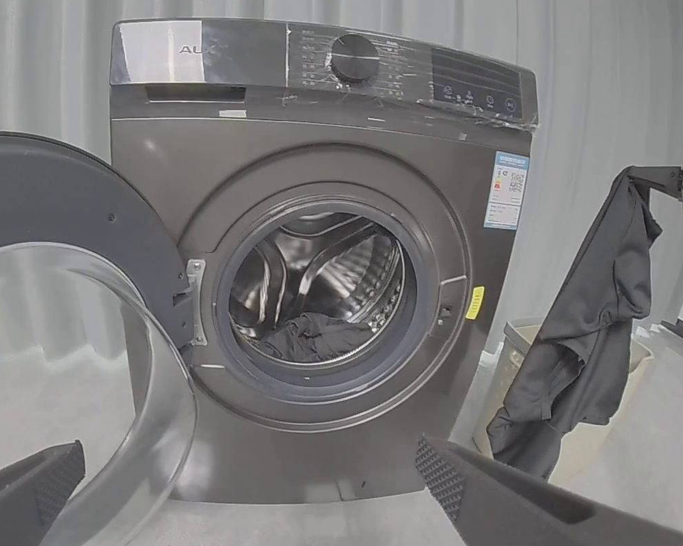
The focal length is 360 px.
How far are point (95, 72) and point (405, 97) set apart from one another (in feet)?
2.702

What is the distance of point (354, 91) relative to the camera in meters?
0.411

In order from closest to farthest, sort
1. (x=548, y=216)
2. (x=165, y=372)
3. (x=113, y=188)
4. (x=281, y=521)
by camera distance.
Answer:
(x=113, y=188) → (x=165, y=372) → (x=281, y=521) → (x=548, y=216)

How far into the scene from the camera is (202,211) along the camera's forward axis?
0.430 m

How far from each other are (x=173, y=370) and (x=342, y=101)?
1.201 feet

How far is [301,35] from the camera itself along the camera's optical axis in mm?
383

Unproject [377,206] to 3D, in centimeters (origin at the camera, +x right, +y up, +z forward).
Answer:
(5.0, 9.0, 49.0)

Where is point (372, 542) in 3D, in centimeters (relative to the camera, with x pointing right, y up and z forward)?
(9.3, -54.0, 62.9)

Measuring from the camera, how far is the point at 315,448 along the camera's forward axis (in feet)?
2.015

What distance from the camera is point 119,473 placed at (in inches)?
12.77

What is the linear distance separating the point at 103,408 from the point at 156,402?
0.206 ft

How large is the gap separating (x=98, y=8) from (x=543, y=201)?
1557 mm

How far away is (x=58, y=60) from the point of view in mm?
645

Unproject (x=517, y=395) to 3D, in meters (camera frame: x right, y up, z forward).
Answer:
(0.279, -0.185, 0.532)

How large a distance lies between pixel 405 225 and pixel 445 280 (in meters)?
0.119

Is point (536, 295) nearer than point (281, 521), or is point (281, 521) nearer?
point (281, 521)

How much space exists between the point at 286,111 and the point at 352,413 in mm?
493

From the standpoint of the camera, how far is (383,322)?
66.5 cm

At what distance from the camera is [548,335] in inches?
19.75

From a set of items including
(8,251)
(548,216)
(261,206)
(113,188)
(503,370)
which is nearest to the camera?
(8,251)

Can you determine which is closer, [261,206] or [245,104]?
[245,104]

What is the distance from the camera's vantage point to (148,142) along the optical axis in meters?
0.373
